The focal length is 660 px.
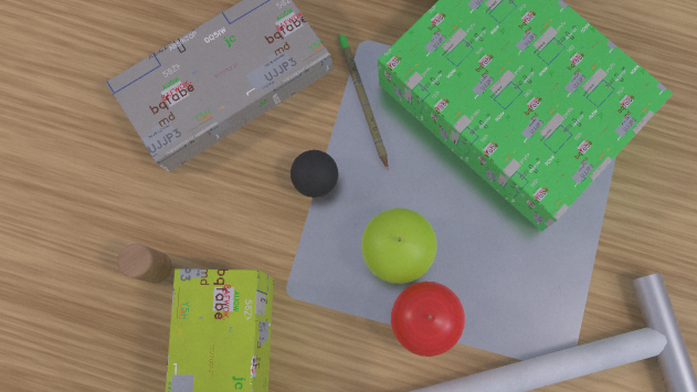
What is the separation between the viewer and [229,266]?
60.7 cm

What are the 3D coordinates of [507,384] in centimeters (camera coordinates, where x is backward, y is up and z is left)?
(-54.5, -15.8, -13.3)

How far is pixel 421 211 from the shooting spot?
607 millimetres

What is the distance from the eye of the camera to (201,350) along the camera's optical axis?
1.715ft

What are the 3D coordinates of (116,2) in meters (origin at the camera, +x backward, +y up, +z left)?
(-0.671, 0.189, 0.226)

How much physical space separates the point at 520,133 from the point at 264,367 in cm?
29.3

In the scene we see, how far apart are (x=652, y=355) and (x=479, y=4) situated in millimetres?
339

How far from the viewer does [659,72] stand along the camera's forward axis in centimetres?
62.1

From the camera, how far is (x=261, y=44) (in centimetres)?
61.3

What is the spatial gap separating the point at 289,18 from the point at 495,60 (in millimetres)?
192

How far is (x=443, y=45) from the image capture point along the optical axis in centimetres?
57.7

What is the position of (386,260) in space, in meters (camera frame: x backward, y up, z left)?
(-0.544, -0.053, -0.031)

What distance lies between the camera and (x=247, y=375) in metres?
0.52

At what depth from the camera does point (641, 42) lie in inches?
24.76

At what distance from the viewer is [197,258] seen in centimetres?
61.1

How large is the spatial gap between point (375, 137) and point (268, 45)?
4.99 inches
